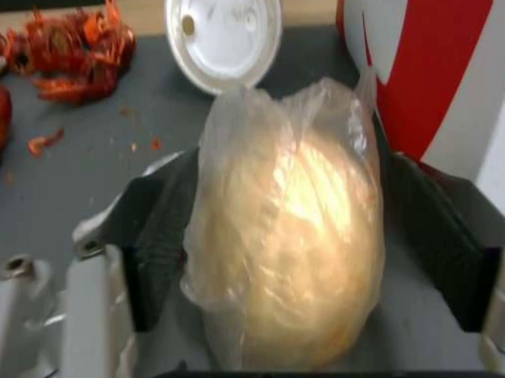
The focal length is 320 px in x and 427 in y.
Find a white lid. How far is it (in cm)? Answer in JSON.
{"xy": [224, 7], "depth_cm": 23.6}
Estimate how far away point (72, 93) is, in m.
0.255
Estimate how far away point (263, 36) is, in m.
0.245
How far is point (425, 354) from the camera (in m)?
0.113
